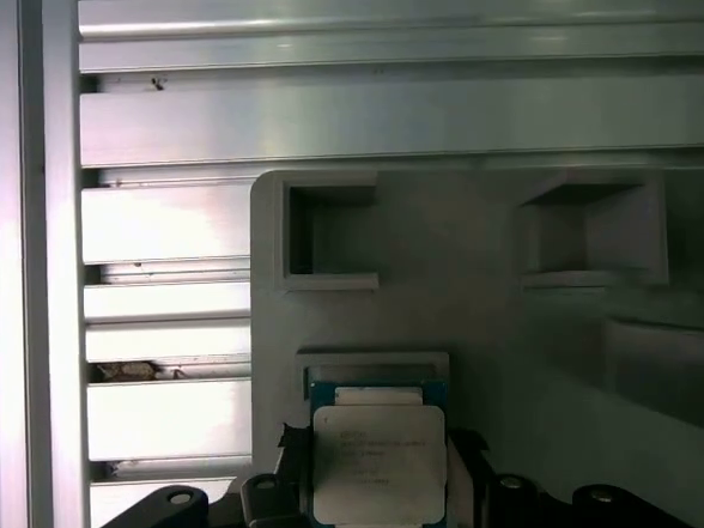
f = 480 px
From where the picture was taken, point [538, 463] is about 187 millimeters away.
As the crow flies, point [673, 349] to point [280, 244] is 132 millimeters.
The camera sees point [673, 349] at a depth of 154 millimeters.
The estimated depth of point [280, 244] from the camera is 148 millimeters.
Point [115, 426] is at a depth of 190 millimeters.
Seen from the camera, point [34, 18] lies at a depth of 198 millimeters.
